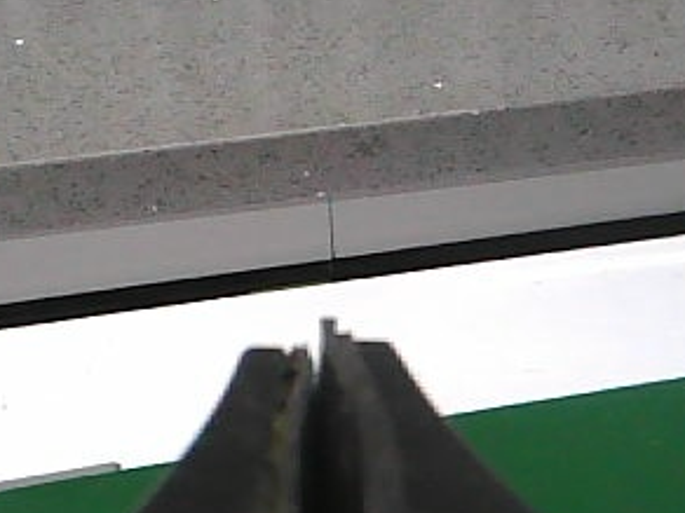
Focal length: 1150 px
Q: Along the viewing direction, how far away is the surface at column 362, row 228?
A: 615 millimetres, roughly.
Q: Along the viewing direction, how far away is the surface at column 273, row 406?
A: 101 millimetres, roughly.
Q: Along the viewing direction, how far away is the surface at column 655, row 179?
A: 626 millimetres, roughly.
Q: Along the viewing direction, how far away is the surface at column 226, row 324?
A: 597 millimetres, roughly.
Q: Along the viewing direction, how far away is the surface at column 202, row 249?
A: 605 millimetres, roughly.
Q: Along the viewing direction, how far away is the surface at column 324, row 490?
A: 113 millimetres, roughly.
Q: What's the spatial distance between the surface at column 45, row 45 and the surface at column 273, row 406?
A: It's about 609 millimetres.
